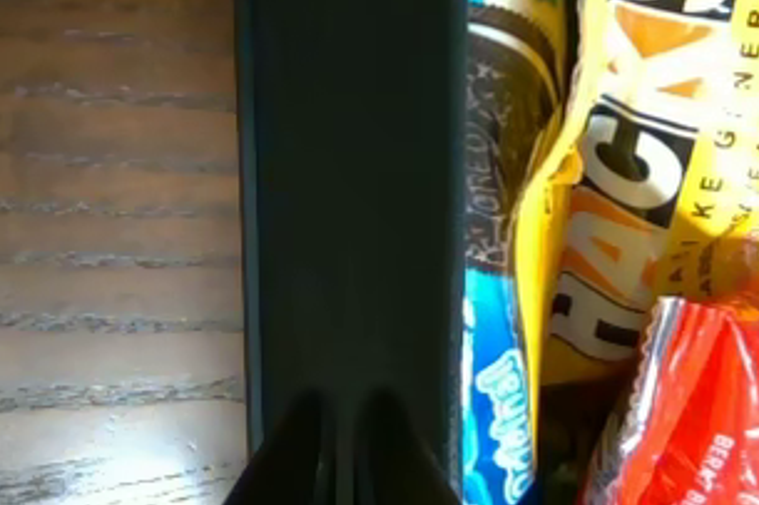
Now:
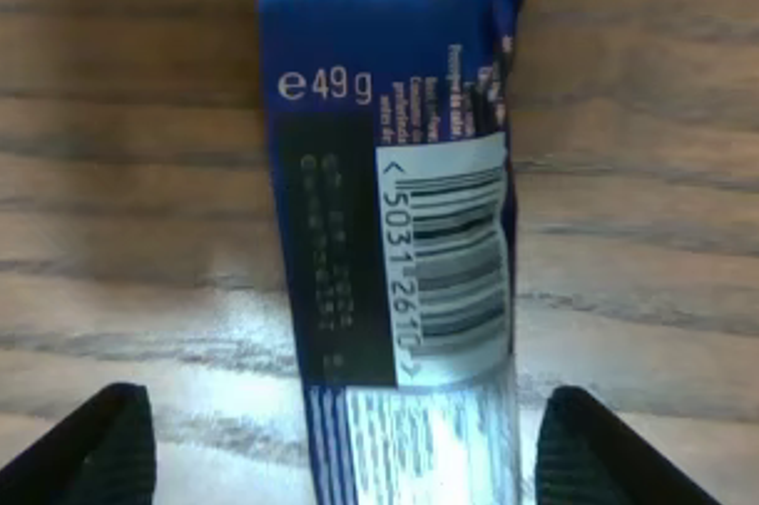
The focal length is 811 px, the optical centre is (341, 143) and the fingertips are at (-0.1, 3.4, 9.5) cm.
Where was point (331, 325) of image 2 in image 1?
out of view
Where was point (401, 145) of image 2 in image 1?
out of view
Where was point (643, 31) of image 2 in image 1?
[26, 96]
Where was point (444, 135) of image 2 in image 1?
out of view
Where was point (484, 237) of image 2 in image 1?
out of view
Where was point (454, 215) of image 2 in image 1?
out of view
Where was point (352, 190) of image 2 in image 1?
out of view
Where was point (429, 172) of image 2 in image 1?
out of view
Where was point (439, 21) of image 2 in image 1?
out of view
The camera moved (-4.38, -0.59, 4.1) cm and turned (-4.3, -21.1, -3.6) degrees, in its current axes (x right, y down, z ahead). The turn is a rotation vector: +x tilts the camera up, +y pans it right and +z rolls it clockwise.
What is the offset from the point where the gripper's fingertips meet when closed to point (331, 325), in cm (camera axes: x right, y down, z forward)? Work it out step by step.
Same point in image 1: out of view, so can't triangulate
Estimated depth ≈ 10.0 cm
Right of the camera = (x − centre x) × depth ÷ focal length = (331 − 341) × 10.0 ÷ 811 = -0.1 cm
Down from the camera = (y − centre y) × depth ÷ focal length = (325 − 143) × 10.0 ÷ 811 = 2.2 cm
Offset = (right, down, depth) − fingertips = (-0.1, 2.2, 10.0) − (-0.1, 3.4, 9.5) = (0.0, -1.2, 0.5) cm
If I closed now, would that point be between the fingertips? maybe
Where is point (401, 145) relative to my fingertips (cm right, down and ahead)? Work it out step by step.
Same point in image 1: out of view, so can't triangulate
Estimated depth ≈ 9.3 cm
Right of the camera = (x − centre x) × depth ÷ focal length = (401 − 341) × 9.3 ÷ 811 = 0.7 cm
Down from the camera = (y − centre y) × depth ÷ focal length = (145 − 143) × 9.3 ÷ 811 = 0.0 cm
Offset = (right, down, depth) − fingertips = (0.7, 0.0, 9.3) − (-0.1, 3.4, 9.5) = (0.8, -3.4, -0.2) cm
If I closed now, would that point be between the fingertips? no
